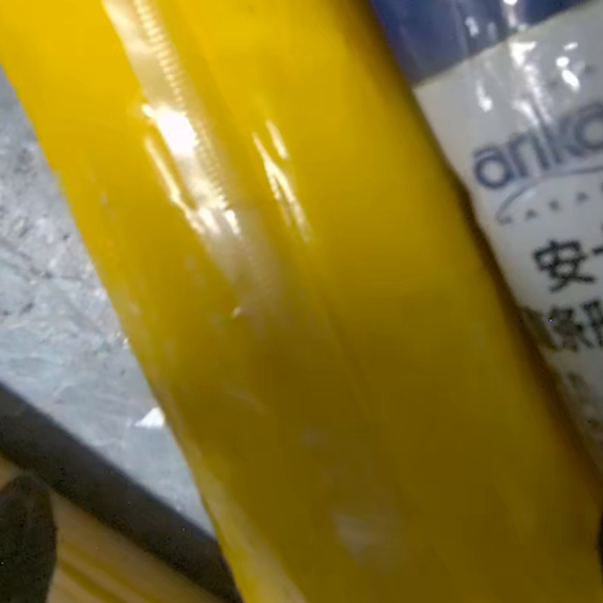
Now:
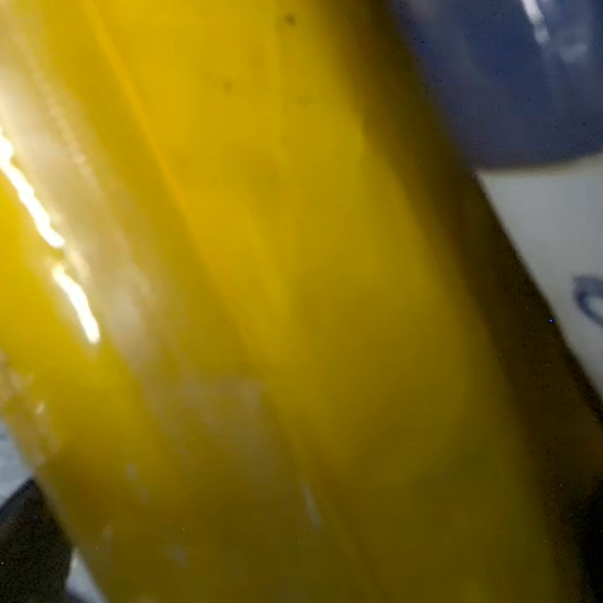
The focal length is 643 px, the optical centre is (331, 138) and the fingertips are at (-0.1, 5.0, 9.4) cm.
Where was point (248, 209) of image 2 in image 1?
[268, 88]
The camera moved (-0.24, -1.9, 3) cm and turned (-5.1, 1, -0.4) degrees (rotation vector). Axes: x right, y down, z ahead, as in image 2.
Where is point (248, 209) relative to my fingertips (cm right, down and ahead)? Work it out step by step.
Same point in image 1: (268, 88)
Lens distortion: small
Corrected for the turn = (268, 88) rotated by (5.1, -1, 0.4) degrees = (256, 29)
Shift in y = 29 - 209 = -180 px
Pixels from centre = 29 - 138 = -109 px
Depth = (focal length * move down - pixels from centre * move ahead) / shift = (643 * (-1.9) - (-109) * 3) / (-180) = (-1221.7 - (-327)) / (-180) = -894.7 / (-180) = 5.0 cm
Right of the camera = (x - centre x) * depth / focal length = (248 - 331) * 5.0 / 643 = -0.6 cm
Down from the camera = (y - centre y) * depth / focal length = (209 - 138) * 5.0 / 643 = 0.6 cm
Offset = (right, down, depth) - fingertips = (-0.6, 0.6, 5.0) - (-0.1, 5.0, 9.4) = (-0.5, -4.4, -4.4) cm
Is that point where the fingertips would close? no
